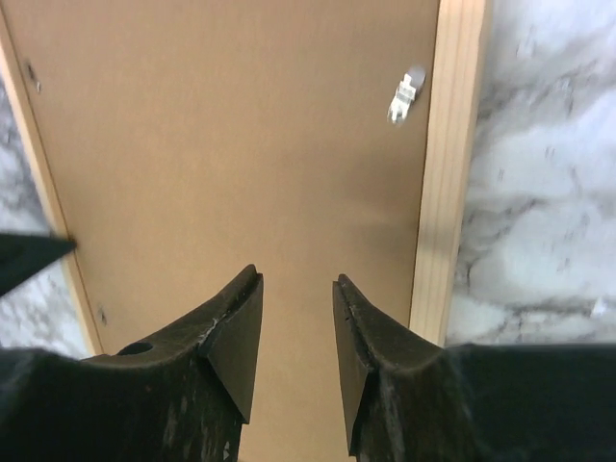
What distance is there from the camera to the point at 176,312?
0.31 m

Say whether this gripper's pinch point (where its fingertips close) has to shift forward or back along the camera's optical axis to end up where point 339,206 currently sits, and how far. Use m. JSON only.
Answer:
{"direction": "forward", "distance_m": 0.050}

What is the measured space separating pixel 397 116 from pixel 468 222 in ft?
0.19

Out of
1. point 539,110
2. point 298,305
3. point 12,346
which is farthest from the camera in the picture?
point 12,346

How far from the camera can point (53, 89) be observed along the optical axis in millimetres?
289

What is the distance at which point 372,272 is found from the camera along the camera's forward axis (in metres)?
0.20

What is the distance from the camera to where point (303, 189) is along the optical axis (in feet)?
0.68

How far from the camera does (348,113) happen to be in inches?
7.04

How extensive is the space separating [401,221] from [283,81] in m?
0.09

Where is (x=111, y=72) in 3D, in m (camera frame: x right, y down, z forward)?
(-0.134, -0.108, 0.250)

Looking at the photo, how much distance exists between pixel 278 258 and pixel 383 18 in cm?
13.9

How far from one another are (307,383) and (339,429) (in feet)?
0.13

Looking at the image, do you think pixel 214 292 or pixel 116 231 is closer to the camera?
pixel 214 292

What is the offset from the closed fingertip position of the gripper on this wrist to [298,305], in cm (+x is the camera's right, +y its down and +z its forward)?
(-0.2, 2.5, 8.8)

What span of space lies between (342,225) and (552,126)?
10.3cm

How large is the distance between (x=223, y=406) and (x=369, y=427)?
0.131 feet

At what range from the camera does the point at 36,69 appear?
0.29 m

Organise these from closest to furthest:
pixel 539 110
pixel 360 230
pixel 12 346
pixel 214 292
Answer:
pixel 539 110 < pixel 360 230 < pixel 214 292 < pixel 12 346

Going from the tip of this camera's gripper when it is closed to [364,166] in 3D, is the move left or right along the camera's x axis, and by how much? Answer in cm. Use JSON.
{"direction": "right", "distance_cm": 3.2}

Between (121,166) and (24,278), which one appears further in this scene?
(24,278)

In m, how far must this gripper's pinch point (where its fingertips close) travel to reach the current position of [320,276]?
0.07

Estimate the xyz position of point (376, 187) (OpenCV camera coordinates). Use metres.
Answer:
(0.032, -0.023, 0.185)

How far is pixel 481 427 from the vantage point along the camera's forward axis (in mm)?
33

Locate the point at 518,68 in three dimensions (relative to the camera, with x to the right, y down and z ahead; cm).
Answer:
(7.8, -6.2, 14.0)

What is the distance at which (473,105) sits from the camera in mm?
150

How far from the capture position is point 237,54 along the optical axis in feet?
0.65

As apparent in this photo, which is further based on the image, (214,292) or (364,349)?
(214,292)
